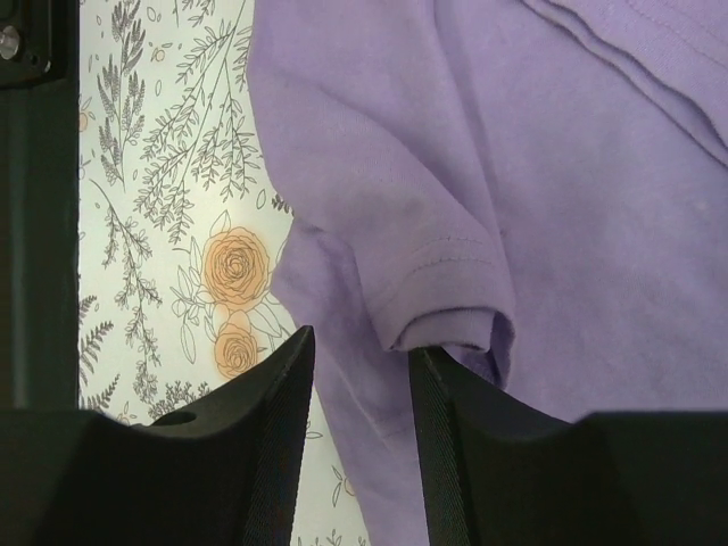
The depth of point (341,134) is 0.168m.
The distance from the camera to point (72,253) is 0.262m.
From where the picture was taken, point (81,367) is about 0.261m away.
The depth gap between point (246,38) and the farther point (60,272) is 0.057m.
